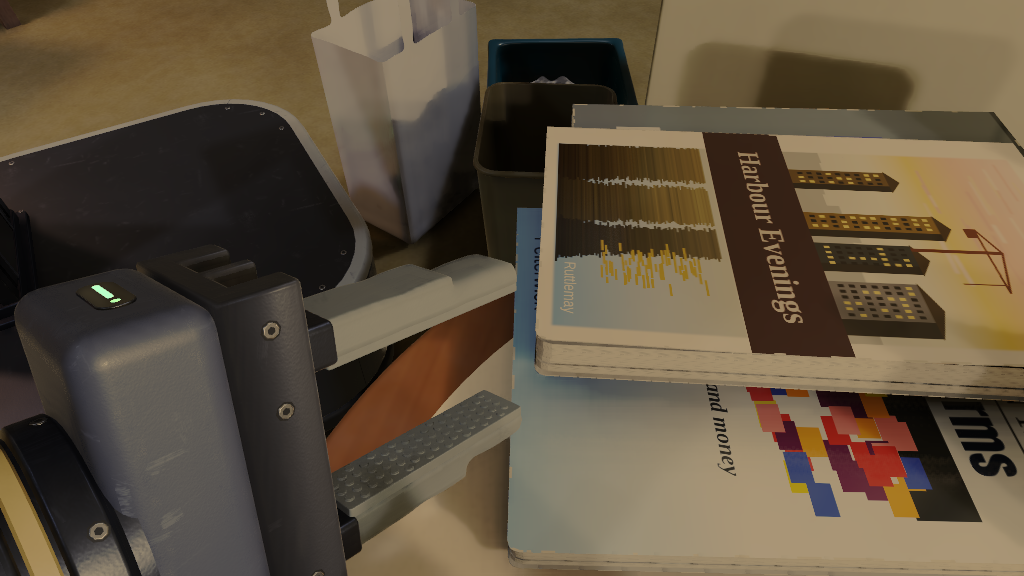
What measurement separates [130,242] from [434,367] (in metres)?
0.552

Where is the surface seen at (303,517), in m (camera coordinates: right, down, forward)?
(-0.052, 0.057, 0.165)

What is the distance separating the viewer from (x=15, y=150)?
1.283m

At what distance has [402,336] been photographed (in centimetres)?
19.3

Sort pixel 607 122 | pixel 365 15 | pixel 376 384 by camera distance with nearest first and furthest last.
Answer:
pixel 376 384
pixel 607 122
pixel 365 15

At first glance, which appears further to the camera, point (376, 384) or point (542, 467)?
point (376, 384)

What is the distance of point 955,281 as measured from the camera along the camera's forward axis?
0.964 feet

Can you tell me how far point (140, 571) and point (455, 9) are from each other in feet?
2.998

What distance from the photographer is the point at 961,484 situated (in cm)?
28.0

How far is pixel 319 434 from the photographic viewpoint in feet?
0.534

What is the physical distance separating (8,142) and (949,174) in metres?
1.568

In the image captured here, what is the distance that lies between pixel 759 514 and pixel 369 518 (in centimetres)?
16.4

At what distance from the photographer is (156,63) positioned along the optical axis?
150.5cm

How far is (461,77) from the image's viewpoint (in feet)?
3.313

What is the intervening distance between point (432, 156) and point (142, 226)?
1.406ft

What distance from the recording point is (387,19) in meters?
1.016

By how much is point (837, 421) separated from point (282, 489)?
0.817ft

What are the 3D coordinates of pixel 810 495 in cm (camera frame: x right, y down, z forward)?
(12.5, 8.7, 27.7)

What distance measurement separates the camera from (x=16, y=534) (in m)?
0.121

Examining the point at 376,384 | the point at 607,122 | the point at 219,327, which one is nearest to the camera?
the point at 219,327

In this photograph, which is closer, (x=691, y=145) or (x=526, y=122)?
(x=691, y=145)

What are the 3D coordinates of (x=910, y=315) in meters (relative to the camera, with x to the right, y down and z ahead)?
(0.169, 0.012, 0.280)

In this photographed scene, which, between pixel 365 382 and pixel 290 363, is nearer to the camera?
pixel 290 363
